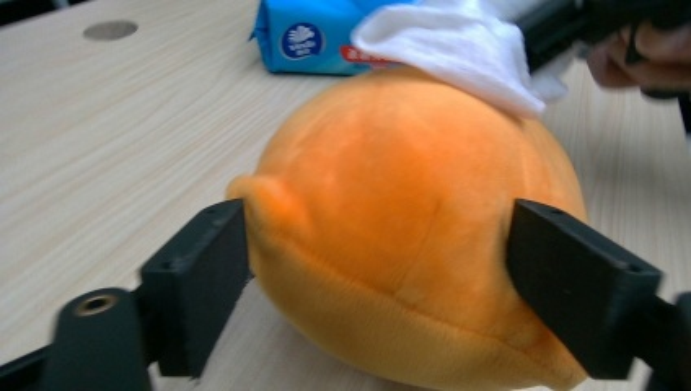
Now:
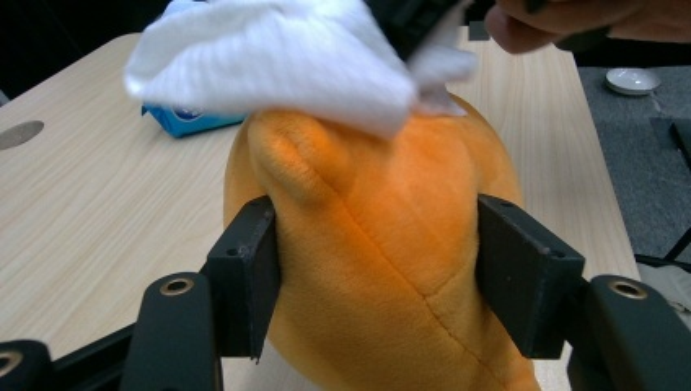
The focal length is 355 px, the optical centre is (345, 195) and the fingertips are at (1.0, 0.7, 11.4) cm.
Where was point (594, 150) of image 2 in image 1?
[687, 177]
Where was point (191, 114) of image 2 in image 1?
[295, 53]
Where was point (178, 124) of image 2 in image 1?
[279, 59]
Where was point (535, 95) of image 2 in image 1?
[634, 126]
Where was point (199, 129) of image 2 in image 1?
[297, 70]
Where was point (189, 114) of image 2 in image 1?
[294, 53]
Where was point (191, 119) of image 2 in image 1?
[294, 58]
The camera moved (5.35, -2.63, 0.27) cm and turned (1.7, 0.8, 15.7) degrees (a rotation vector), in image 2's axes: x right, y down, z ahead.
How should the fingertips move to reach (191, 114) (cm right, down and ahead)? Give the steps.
In image 1: (295, 53)
Lens distortion: small
With the camera's turn undone = (295, 53) rotated by (-1.7, -0.8, -15.7) degrees = (256, 84)
Shift in x = 256 - 191 = 65 px
Pixels from centre = 256 - 345 = -89 px
Depth = (focal length * move right - pixels from centre * move ahead) / shift = (355 * 5.35 - (-89) * 0.27) / 65 = (1899.25 - (-24.03)) / 65 = 1923.28 / 65 = 29.6 cm
Right of the camera = (x - centre x) * depth / focal length = (191 - 345) * 29.6 / 355 = -12.8 cm
Down from the camera = (y - centre y) * depth / focal length = (114 - 195) * 29.6 / 355 = -6.8 cm
Offset = (right, down, depth) - fingertips = (-12.8, -6.8, 29.6) - (1.0, 0.7, 11.4) = (-13.8, -7.5, 18.2) cm
Between the fingers? no
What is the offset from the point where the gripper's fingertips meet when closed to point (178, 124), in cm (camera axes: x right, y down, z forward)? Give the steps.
In image 1: (279, 59)
Lens distortion: small
With the camera's turn undone = (279, 59) rotated by (-1.7, -0.8, -15.7) degrees = (242, 94)
Shift in x = 242 - 178 = 64 px
Pixels from centre = 242 - 345 = -103 px
Depth = (focal length * move right - pixels from centre * move ahead) / shift = (355 * 5.35 - (-103) * 0.27) / 64 = (1899.25 - (-27.81)) / 64 = 1927.06 / 64 = 30.1 cm
Right of the camera = (x - centre x) * depth / focal length = (178 - 345) * 30.1 / 355 = -14.2 cm
Down from the camera = (y - centre y) * depth / focal length = (124 - 195) * 30.1 / 355 = -6.0 cm
Offset = (right, down, depth) - fingertips = (-14.2, -6.0, 30.1) - (1.0, 0.7, 11.4) = (-15.2, -6.7, 18.7) cm
Between the fingers? no
